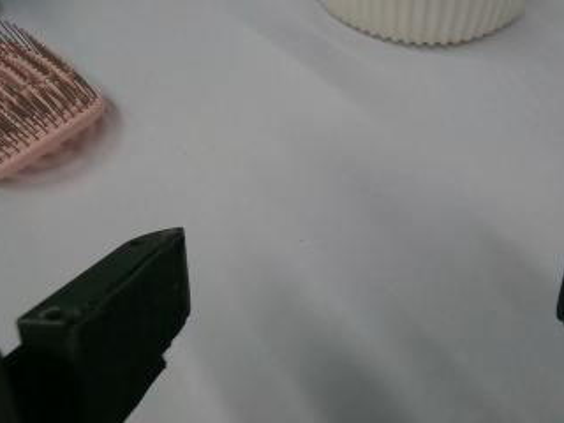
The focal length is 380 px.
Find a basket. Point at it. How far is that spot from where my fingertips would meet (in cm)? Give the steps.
Where the fingertips would meet: at (364, 233), depth ≈ 11.2 cm
Basket: at (420, 18), depth ≈ 20.8 cm
Ahead = object depth - fingertip depth = 20.8 - 11.2 = 9.6 cm
Right of the fingertips ≈ 3.8 cm
Down from the fingertips ≈ -11.2 cm
Total distance = √(ahead² + right² + down²) = √(9.6² + 3.8² + (-11.2)²) = 15.2 cm
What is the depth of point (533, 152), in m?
0.18
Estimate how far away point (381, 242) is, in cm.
15.7
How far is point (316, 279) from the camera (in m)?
0.15
